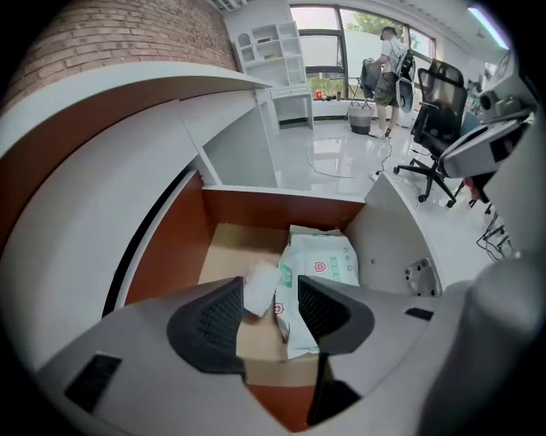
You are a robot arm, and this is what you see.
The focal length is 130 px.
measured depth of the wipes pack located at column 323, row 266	18 cm
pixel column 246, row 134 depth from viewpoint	58 cm
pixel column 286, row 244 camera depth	24 cm
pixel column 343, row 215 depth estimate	22 cm
